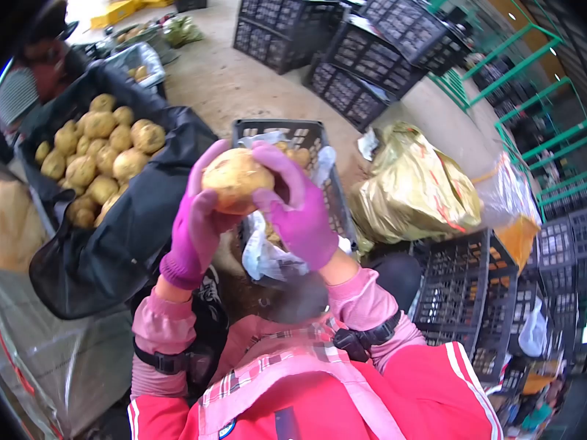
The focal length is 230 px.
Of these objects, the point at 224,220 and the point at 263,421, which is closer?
the point at 263,421

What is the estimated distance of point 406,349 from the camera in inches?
9.72

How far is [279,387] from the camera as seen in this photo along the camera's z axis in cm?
18.4

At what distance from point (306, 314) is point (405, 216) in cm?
49.2

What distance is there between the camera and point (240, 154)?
235 mm

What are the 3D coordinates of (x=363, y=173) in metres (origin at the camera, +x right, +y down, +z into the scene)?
(0.360, -0.247, 1.125)

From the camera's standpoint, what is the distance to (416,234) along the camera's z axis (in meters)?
0.672

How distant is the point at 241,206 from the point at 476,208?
641 mm

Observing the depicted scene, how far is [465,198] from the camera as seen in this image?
0.562 metres

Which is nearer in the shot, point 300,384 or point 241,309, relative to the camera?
point 300,384

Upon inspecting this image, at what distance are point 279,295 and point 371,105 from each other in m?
1.036

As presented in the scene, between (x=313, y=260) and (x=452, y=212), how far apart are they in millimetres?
460

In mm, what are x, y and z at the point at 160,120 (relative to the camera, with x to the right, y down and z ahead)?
(-267, -204, 364)

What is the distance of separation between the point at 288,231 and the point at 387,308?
18.4cm

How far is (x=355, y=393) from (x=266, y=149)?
0.895ft

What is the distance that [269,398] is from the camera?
18.0 centimetres

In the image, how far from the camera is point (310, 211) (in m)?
0.255

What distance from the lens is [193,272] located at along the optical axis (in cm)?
23.1

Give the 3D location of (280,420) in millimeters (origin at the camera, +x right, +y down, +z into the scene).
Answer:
(-18, 215, 170)

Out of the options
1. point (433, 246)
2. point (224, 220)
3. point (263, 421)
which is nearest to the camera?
point (263, 421)

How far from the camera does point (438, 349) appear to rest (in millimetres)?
226

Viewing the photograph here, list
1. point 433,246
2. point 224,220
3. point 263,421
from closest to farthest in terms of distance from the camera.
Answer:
1. point 263,421
2. point 224,220
3. point 433,246

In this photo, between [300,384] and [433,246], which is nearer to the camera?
[300,384]
